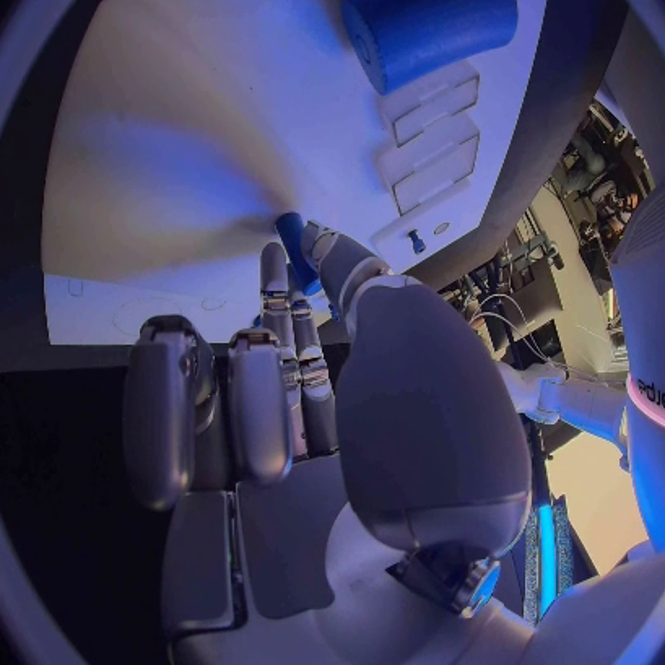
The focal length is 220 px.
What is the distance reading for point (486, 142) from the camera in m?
0.126

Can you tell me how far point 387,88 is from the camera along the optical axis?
5.6cm

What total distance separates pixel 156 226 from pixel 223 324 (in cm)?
14.9

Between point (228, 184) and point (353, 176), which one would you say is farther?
point (353, 176)

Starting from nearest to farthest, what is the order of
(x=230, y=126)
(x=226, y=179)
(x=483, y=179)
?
(x=230, y=126)
(x=226, y=179)
(x=483, y=179)

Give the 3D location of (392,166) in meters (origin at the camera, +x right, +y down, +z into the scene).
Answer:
(0.036, -0.083, 0.117)

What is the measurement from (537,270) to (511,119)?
61.93 inches

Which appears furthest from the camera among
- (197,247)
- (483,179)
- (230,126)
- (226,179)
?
(483,179)

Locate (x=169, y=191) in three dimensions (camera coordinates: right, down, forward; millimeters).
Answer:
(-81, -55, 83)

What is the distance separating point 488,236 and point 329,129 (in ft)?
1.447

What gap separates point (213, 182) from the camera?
0.303 ft

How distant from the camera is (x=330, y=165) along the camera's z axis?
115 mm

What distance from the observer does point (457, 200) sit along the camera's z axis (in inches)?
7.26

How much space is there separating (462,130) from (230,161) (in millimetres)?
131

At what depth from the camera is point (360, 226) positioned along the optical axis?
18.3 centimetres

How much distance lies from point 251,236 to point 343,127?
3.26 inches

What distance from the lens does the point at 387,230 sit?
199 mm

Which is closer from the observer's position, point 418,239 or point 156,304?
point 156,304

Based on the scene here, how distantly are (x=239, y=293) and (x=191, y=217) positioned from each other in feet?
0.318

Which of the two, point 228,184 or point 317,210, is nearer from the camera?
point 228,184

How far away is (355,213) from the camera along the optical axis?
6.48 inches

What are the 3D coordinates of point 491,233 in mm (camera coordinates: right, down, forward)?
(331, -166, 363)

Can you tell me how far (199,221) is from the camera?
108 mm
